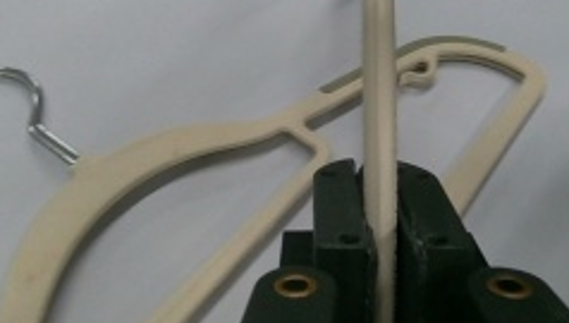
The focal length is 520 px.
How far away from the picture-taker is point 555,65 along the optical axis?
29.8 centimetres

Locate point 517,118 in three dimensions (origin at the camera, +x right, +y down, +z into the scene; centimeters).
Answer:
(12.1, -2.2, 26.3)

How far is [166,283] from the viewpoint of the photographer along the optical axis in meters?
0.19

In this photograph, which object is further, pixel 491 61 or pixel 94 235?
pixel 491 61

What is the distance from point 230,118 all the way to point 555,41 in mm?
212

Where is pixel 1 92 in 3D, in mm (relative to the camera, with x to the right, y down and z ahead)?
(-124, -30, 236)

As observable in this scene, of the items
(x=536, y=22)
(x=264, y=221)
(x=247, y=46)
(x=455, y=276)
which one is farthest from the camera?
(x=536, y=22)

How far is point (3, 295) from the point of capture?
178mm

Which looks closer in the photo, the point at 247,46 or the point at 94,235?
the point at 94,235

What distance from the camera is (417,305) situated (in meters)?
0.08

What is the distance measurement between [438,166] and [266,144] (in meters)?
0.08

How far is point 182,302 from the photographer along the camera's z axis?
0.606ft

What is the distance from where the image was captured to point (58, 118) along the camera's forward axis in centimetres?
23.1

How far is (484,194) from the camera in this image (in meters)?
0.23

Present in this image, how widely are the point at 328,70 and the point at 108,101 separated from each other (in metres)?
0.11

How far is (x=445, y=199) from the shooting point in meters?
0.09

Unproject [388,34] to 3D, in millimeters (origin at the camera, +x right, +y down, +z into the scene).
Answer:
(17, -21, 85)

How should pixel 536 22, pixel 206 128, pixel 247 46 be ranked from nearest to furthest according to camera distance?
1. pixel 206 128
2. pixel 247 46
3. pixel 536 22

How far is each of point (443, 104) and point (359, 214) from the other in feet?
0.64

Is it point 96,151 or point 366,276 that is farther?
point 96,151

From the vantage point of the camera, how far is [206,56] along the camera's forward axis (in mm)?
267

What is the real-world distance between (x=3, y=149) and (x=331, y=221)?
0.18m

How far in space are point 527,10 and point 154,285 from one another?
11.27 inches
